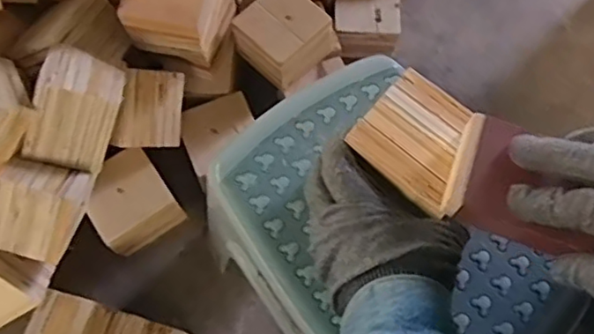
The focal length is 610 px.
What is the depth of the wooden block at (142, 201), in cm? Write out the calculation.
Endpoints: (104, 162), (156, 239)
True size: about 11.8 cm
Size in pixels = sqrt((156 - 104)^2 + (239 - 162)^2) = 93 px
Distance from the camera = focal length * true size / size in pixels = 610 * 11.8 / 93 = 77.4 cm
